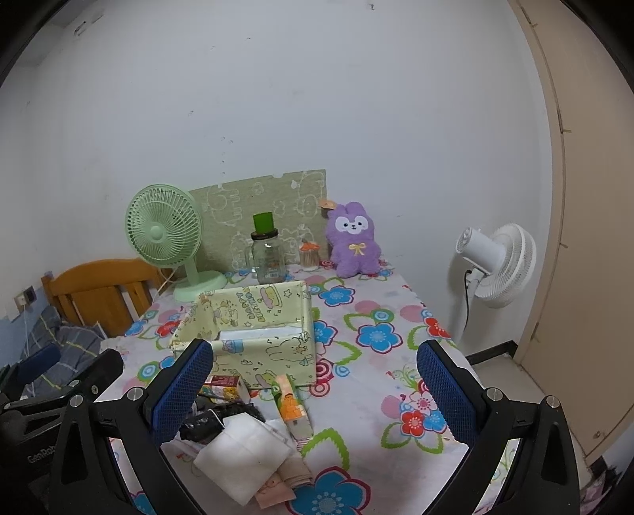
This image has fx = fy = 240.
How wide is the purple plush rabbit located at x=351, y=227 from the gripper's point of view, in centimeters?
That'd be about 11.9 centimeters.

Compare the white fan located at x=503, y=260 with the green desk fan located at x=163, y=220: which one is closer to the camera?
The green desk fan is nearer the lens.

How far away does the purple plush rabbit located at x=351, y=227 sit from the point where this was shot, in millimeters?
Maybe 640 millimeters.

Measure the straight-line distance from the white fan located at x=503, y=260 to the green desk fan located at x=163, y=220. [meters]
Best guess: 0.932 meters.

